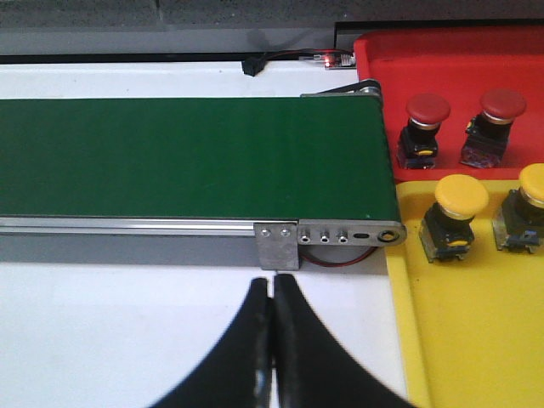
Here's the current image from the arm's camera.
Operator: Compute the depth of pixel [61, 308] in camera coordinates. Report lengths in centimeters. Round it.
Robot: Estimated at 36 centimeters.
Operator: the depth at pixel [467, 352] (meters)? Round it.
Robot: About 0.31 meters from the camera.
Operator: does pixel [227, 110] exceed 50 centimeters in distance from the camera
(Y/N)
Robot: N
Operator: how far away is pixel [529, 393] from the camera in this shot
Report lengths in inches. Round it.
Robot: Depth: 11 inches.
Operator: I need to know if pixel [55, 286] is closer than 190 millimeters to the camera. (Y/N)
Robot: N
